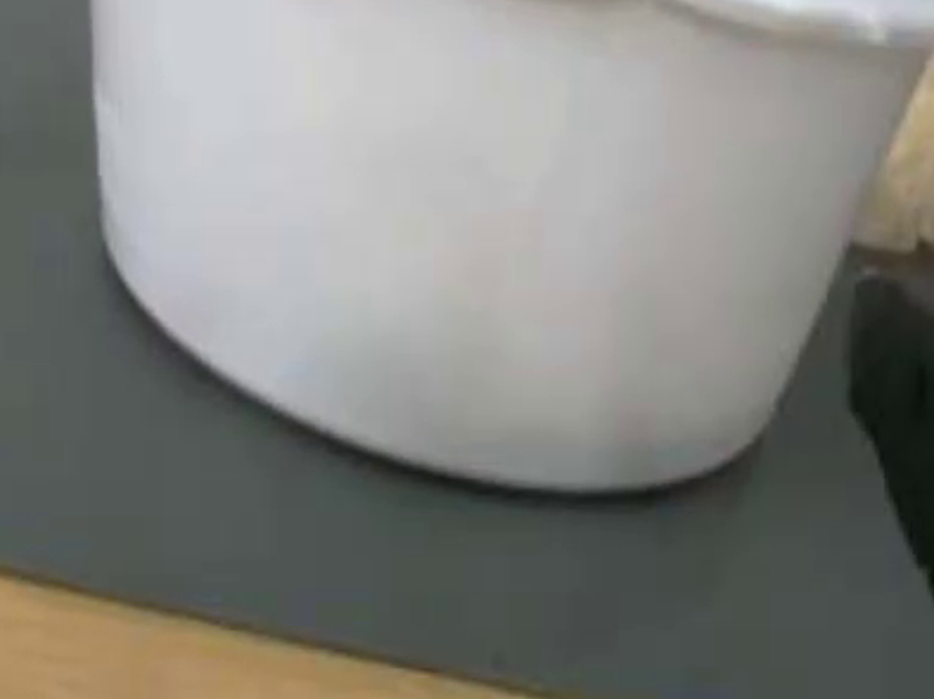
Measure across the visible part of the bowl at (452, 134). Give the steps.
Real size: about 17.6 cm
Edge pixels: (92, 32), (846, 247)
Size in the image = sqrt((846 - 92)^2 + (247 - 32)^2) = 784 px
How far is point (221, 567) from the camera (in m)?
0.232
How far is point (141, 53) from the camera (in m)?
0.249
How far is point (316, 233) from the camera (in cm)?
23.4
